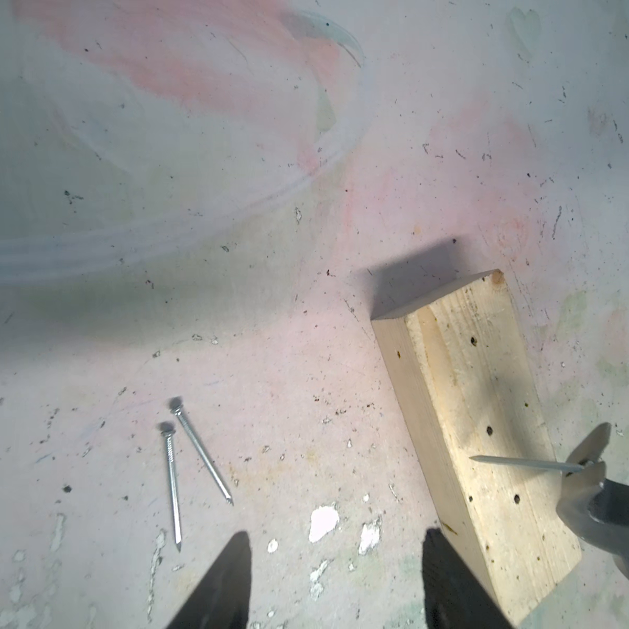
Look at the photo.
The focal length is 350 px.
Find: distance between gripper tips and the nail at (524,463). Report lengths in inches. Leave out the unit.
6.7

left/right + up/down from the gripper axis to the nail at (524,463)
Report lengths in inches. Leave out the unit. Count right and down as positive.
4.6, 2.9

